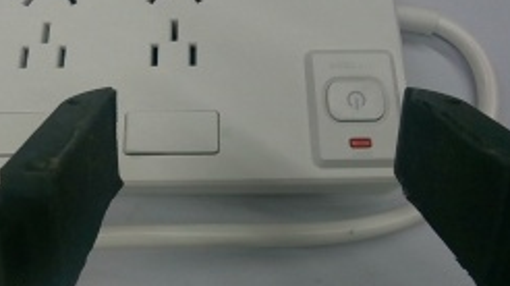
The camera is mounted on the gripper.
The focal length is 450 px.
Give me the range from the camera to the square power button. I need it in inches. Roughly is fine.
Approximately 6 inches.
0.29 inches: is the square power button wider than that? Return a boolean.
True
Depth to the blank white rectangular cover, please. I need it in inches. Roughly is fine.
Approximately 6 inches.
